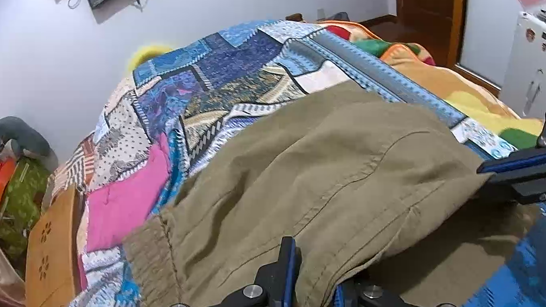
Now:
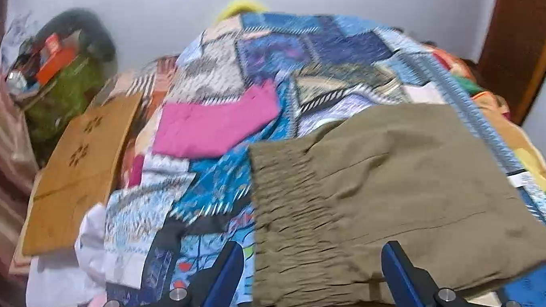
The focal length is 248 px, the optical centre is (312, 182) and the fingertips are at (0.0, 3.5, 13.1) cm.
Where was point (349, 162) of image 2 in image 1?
[198, 218]
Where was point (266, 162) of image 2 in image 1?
[138, 248]
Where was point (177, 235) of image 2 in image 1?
out of view
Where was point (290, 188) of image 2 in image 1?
[156, 268]
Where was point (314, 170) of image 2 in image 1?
[171, 243]
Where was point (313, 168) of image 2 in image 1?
[171, 241]
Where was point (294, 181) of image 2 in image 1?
[159, 259]
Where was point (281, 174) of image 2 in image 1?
[148, 256]
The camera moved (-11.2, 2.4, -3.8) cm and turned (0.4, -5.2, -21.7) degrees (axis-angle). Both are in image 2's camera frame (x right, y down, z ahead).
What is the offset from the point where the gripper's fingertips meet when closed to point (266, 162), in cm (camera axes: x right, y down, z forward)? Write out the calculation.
Match in image 1: (138, 248)
Lens distortion: too large to triangulate
Depth: about 23.0 cm
Right of the camera = (x - centre x) * depth / focal length = (266 - 312) * 23.0 / 248 = -4.3 cm
Down from the camera = (y - centre y) * depth / focal length = (162 - 182) * 23.0 / 248 = -1.9 cm
From the fingertips = (right, down, depth) - fingertips = (-4.3, -1.9, 23.0) - (0.0, 3.5, 13.1) = (-4.3, -5.4, 9.9) cm
Would closing now pinch that exact spot? no
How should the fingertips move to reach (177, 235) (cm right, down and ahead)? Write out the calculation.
Match in image 1: out of view, so can't triangulate
Depth: about 28.7 cm
Right of the camera: about -17.8 cm
Down from the camera: about 7.0 cm
From the fingertips = (right, down, depth) - fingertips = (-17.8, 7.0, 28.7) - (0.0, 3.5, 13.1) = (-17.8, 3.5, 15.6) cm
Would closing now pinch that exact spot? no
